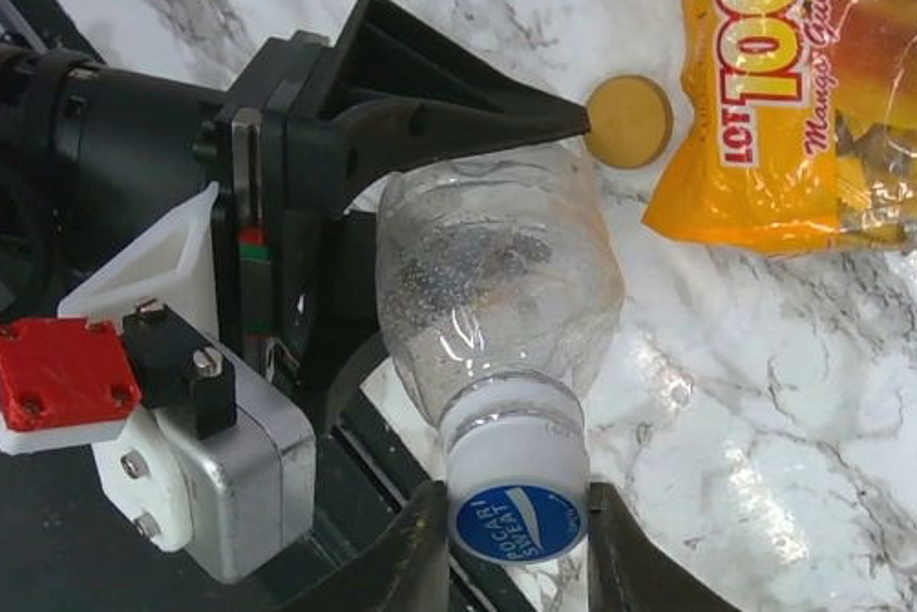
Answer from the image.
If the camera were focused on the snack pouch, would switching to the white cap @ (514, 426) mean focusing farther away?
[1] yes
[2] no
[2]
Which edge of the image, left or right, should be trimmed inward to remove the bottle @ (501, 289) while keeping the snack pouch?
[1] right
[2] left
[2]
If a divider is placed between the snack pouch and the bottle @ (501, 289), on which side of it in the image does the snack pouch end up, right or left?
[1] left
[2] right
[2]
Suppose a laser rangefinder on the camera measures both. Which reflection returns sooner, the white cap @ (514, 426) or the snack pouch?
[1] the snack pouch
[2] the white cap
[2]
